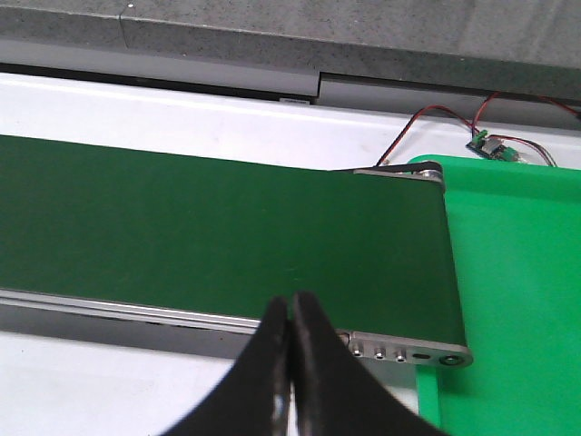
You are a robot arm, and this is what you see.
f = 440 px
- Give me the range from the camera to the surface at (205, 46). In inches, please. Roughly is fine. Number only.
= 19
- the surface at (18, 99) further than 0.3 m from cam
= yes
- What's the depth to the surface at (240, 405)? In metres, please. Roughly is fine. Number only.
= 0.07
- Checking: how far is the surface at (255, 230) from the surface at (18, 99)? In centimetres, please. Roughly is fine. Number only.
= 38
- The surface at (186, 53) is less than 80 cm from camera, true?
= yes
